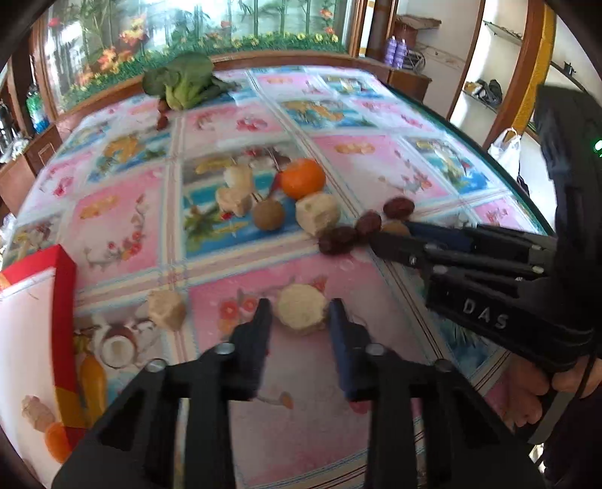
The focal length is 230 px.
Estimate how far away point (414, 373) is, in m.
0.065
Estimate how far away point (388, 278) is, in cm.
14.9
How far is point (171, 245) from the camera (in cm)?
15.1
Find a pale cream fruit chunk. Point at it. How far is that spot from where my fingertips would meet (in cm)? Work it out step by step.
Where the fingertips would meet: pixel (298, 308), depth: about 13.1 cm
Pale cream fruit chunk: pixel (301, 307), depth: about 11.6 cm
Ahead = object depth - fingertip depth = 11.6 - 13.1 = -1.5 cm
Right of the fingertips: about 0.2 cm
Down from the fingertips: about -0.4 cm
Distance = sqrt(ahead^2 + right^2 + down^2) = sqrt((-1.5)^2 + 0.2^2 + (-0.4)^2) = 1.6 cm
